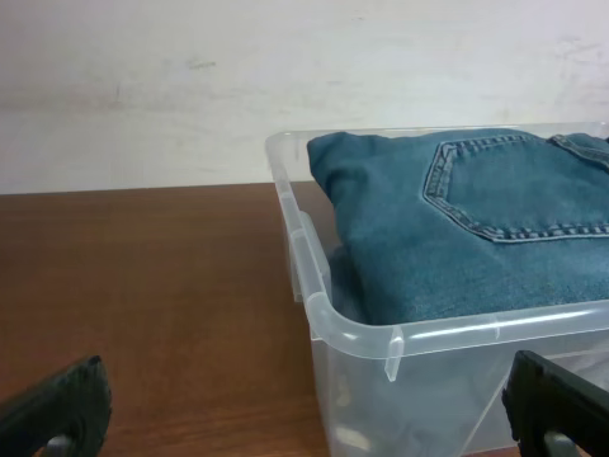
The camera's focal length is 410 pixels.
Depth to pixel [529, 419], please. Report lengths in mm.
85
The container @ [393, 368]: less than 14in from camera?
yes
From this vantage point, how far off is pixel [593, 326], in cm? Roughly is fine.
18
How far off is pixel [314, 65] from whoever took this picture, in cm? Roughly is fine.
57
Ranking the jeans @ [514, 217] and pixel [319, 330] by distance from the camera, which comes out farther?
jeans @ [514, 217]
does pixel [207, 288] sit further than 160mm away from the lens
yes
